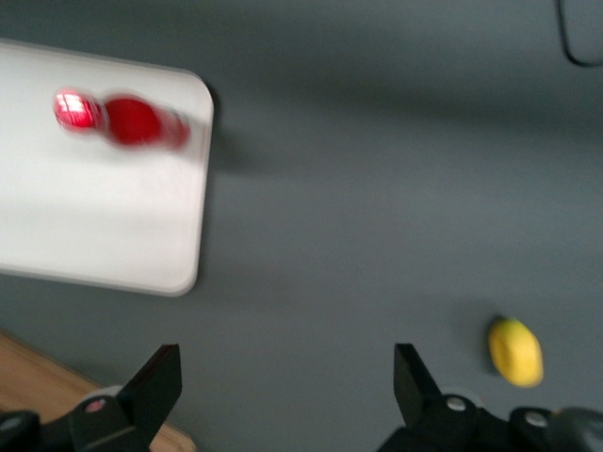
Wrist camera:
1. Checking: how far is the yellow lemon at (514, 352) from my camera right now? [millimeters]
It's about 442 millimeters away.
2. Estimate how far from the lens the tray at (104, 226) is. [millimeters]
Maybe 447 millimeters.
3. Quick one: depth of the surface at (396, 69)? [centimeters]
Estimated at 42.1 centimeters.
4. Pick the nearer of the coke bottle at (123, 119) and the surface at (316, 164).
The coke bottle at (123, 119) sits closer.
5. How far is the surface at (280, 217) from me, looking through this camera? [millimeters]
450 millimeters.
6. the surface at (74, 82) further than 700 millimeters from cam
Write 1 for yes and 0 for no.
0
